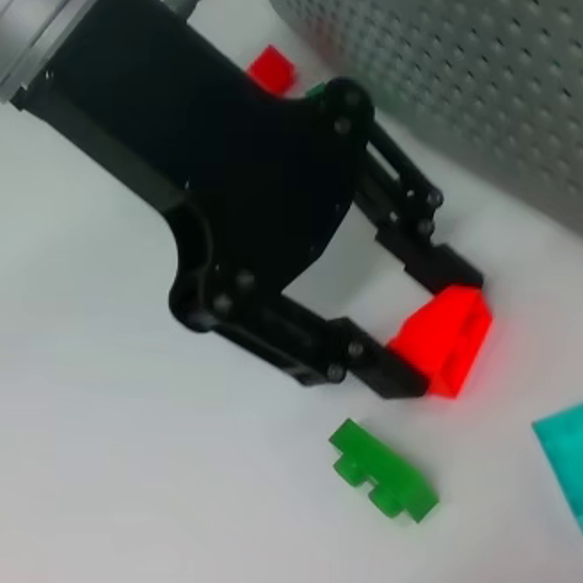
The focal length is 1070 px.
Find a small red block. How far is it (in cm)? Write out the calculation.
Position in the image: (439, 340)
Edge pixels: (423, 308), (474, 361)
Apparent size = √((474 - 423)² + (361 - 308)²) = 74 px
Actual size ≈ 2.1 cm
Depth = focal length × actual size / apparent size = 1070 × 2.1 / 74 = 30.4 cm
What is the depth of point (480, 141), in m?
0.344
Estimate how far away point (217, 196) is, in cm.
28.1
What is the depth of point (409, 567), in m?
0.299
